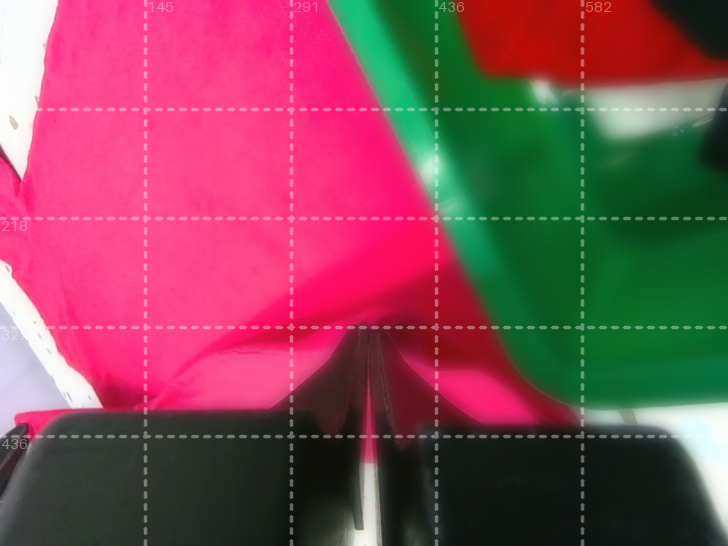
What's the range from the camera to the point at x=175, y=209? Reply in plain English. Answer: The camera sees the point at x=175, y=209 at a depth of 298 millimetres.
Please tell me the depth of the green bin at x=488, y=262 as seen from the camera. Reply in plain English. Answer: The camera is separated from the green bin at x=488, y=262 by 108 millimetres.
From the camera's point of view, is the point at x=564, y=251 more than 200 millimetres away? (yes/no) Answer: No
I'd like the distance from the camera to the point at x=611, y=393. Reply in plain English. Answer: From where the picture was taken, the point at x=611, y=393 is about 104 millimetres away.
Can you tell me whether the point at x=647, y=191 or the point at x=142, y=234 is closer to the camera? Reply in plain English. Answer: Between the point at x=647, y=191 and the point at x=142, y=234, the one more in the foreground is the point at x=647, y=191.
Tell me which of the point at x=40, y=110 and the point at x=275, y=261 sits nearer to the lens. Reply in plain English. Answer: Between the point at x=40, y=110 and the point at x=275, y=261, the one more in the foreground is the point at x=275, y=261.
